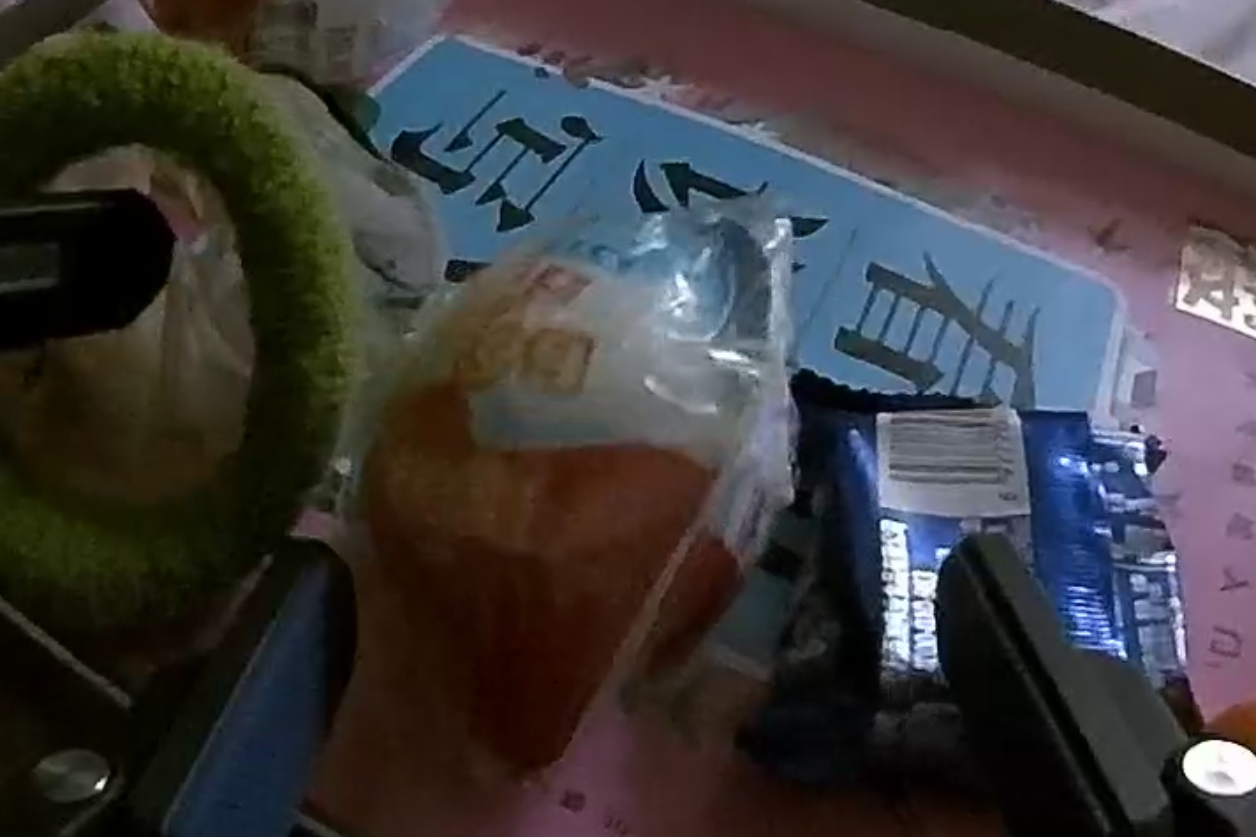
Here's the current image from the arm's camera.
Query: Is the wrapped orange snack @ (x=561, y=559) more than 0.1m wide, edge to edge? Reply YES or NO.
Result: NO
